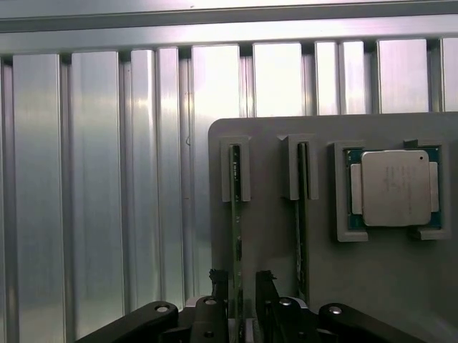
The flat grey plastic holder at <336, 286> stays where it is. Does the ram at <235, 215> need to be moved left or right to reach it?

right

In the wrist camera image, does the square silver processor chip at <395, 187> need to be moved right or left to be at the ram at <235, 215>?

left

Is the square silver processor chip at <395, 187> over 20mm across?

yes

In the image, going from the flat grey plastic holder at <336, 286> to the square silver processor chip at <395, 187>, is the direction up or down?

up

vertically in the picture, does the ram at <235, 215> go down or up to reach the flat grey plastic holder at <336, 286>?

down

